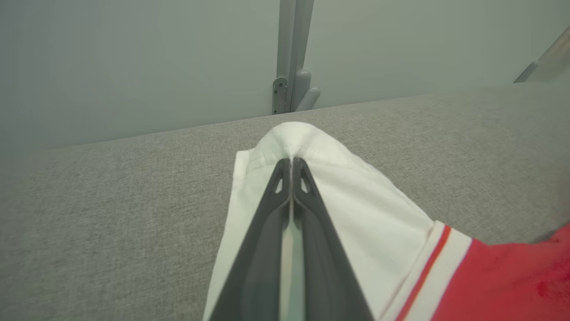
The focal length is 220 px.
Of the point at (141,47) and the metal post seen at (291,54), the one farther from the camera is the metal post seen at (291,54).
The camera sees the point at (59,61) at a depth of 34.9 cm.
Of the point at (501,249) and the point at (207,74), the more remote from the camera is the point at (207,74).
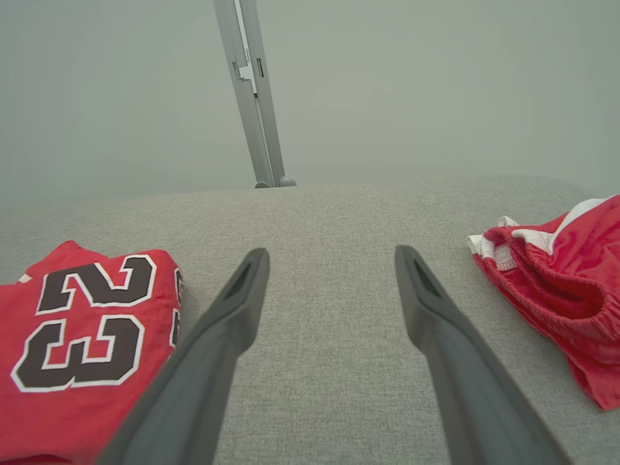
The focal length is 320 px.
Of the point at (322,252) and the shorts seen at (604,291), the one farther from the camera is the point at (322,252).
The camera sees the jersey seen at (30,343) at a depth of 20.3 cm.
Of the point at (307,210) and the point at (413,128), the more remote from the camera is the point at (413,128).
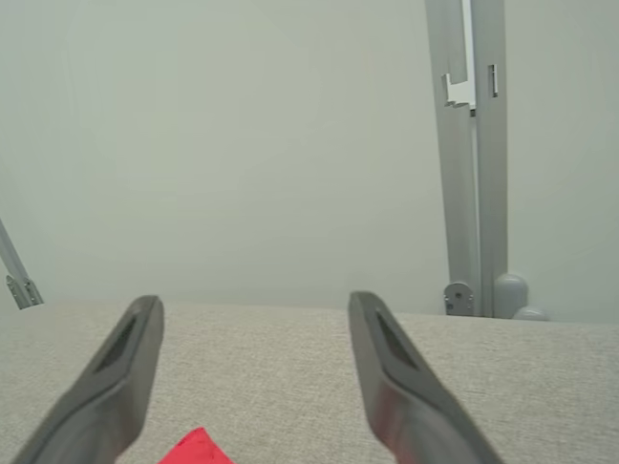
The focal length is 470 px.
Of the point at (41,345) and the point at (131,242), the one farther from the camera is the point at (131,242).
The camera sees the point at (187,181) at a depth of 76.8 cm.
Of the point at (99,280) and the point at (509,300), the more remote from the camera is the point at (99,280).
